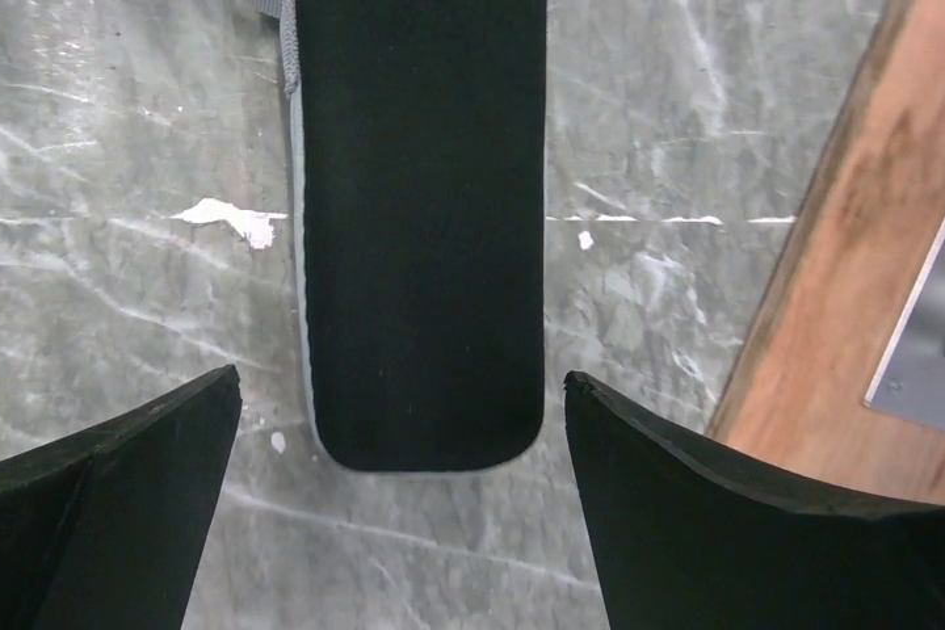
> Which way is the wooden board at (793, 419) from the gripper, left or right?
Hmm, right.
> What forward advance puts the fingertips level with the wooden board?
Around 44 mm forward.
